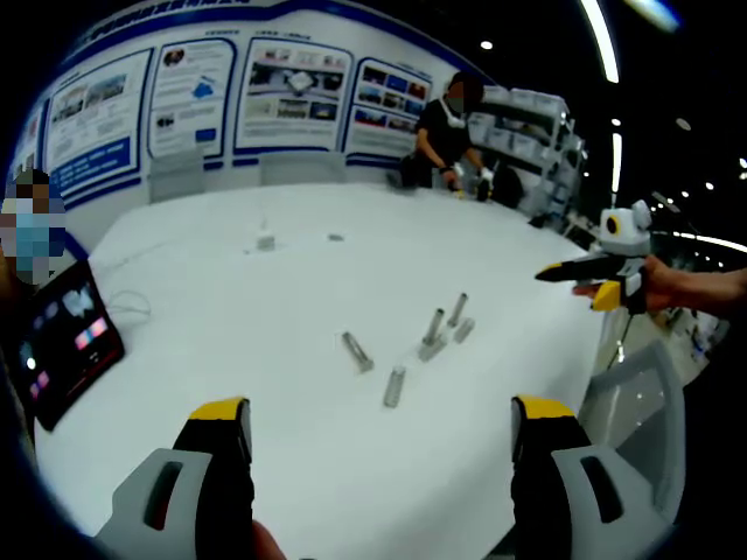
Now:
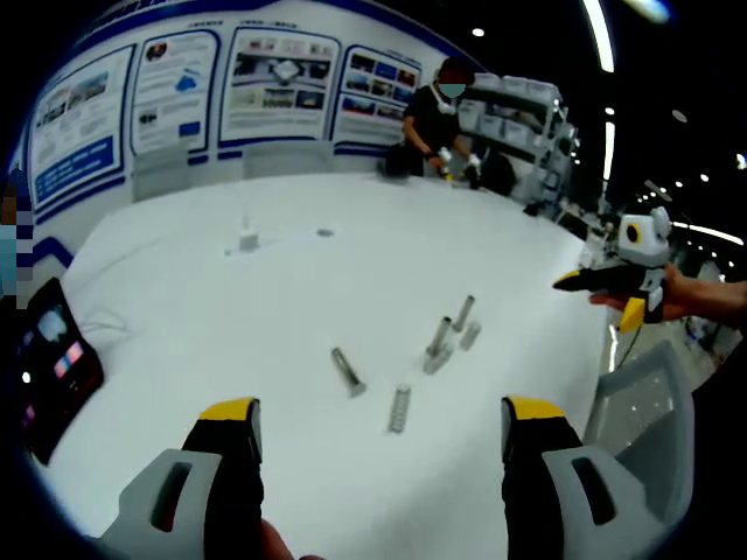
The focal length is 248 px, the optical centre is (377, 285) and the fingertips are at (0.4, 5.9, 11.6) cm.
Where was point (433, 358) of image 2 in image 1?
[428, 347]
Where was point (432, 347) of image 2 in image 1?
[427, 337]
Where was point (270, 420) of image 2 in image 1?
[274, 402]
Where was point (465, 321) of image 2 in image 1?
[459, 316]
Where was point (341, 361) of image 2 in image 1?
[351, 341]
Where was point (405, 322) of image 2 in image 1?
[405, 316]
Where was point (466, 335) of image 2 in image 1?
[460, 329]
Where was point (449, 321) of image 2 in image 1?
[443, 313]
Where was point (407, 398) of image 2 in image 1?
[402, 379]
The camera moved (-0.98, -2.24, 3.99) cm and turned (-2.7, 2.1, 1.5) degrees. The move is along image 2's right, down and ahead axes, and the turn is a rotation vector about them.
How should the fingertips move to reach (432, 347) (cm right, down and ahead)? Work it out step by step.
Same point in image 1: (427, 337)
Lens distortion: small
Without the rotation = (427, 337) rotated by (2.7, -2.1, -1.5) degrees = (418, 323)
Parallax in y = 323 - 347 = -24 px
Pixels from centre = 323 - 285 = 38 px
Depth = (focal length * move down - pixels from centre * move ahead) / parallax = (248 * (-2.24) - 38 * 3.99) / (-24) = (-555.52 - 151.62) / (-24) = -707.14 / (-24) = 29.5 cm
Right of the camera ≈ 6.8 cm
Down from the camera ≈ 7.6 cm
Offset = (right, down, depth) - fingertips = (6.8, 7.6, 29.5) - (0.4, 5.9, 11.6) = (6.4, 1.7, 17.9) cm
Between the fingers? no
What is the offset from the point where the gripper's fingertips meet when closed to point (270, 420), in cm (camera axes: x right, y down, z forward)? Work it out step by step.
Same point in image 1: (274, 402)
Lens distortion: too large to triangulate
Depth ≈ 19.3 cm
Right of the camera ≈ -10.1 cm
Down from the camera ≈ 12.7 cm
Offset = (right, down, depth) - fingertips = (-10.1, 12.7, 19.3) - (0.4, 5.9, 11.6) = (-10.5, 6.8, 7.7) cm
Between the fingers? no
